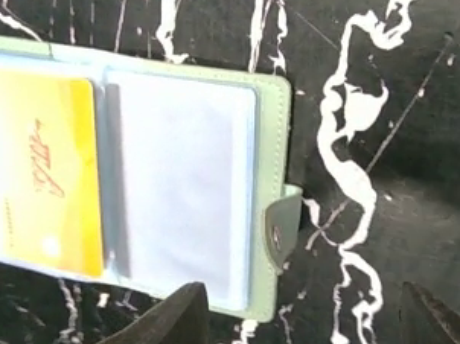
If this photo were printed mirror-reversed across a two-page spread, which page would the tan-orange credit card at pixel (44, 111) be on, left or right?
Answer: right
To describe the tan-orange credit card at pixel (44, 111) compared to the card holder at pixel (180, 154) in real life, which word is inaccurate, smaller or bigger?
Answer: bigger
